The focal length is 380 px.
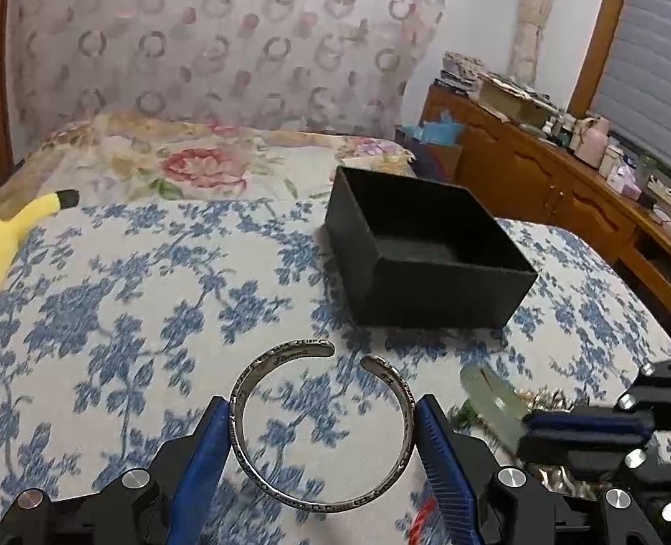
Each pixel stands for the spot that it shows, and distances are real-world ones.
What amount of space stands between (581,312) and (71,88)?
86.72 inches

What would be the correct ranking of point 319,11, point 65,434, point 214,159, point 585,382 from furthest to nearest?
point 319,11, point 214,159, point 585,382, point 65,434

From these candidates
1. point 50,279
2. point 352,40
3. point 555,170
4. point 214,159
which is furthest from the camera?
point 352,40

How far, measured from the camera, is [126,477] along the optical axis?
0.067 metres

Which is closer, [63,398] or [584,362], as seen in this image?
[63,398]

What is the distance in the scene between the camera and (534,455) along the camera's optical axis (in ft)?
0.407

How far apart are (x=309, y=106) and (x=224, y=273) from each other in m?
1.990

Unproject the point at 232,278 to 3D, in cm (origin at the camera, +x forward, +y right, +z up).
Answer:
(25.8, -7.1, -0.4)

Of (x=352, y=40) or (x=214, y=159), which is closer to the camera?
(x=214, y=159)

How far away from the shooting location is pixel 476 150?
6.003ft

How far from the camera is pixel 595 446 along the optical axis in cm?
11.1

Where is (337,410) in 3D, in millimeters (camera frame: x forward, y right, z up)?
(195, 2, -73)

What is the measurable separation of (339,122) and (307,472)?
2.185m

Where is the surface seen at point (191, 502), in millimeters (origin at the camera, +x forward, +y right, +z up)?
(71, -33, -51)

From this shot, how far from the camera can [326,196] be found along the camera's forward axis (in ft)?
3.409

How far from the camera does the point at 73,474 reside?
0.127m

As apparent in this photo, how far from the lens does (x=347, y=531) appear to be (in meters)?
0.142

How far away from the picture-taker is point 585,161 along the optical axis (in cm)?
144.9

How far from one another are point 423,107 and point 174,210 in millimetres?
2258

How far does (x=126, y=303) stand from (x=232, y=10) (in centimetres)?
192.7

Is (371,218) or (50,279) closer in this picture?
(50,279)

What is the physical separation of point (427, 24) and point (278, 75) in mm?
910

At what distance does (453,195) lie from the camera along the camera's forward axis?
33.9 centimetres
